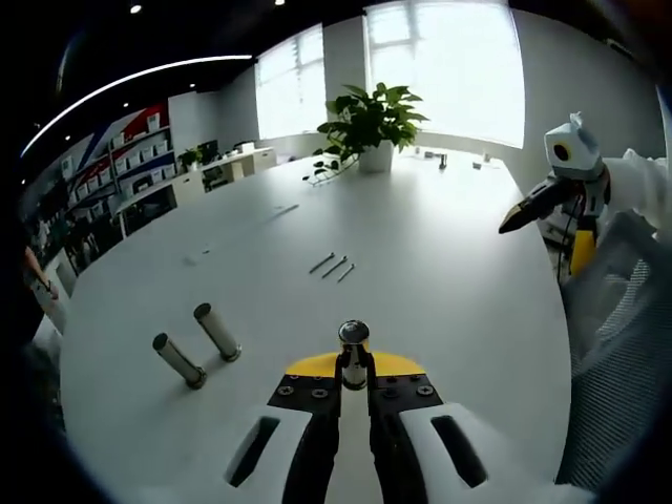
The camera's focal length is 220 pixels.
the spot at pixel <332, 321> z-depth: 22.8 centimeters
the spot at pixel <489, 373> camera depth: 15.5 centimeters
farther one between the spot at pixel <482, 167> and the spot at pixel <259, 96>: the spot at pixel <259, 96>
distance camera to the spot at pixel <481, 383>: 14.8 centimeters
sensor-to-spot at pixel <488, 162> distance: 119.3 centimeters
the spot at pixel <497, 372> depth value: 15.4 centimeters
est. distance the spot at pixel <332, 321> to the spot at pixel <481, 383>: 16.3 centimeters
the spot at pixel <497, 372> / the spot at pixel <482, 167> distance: 118.2 centimeters
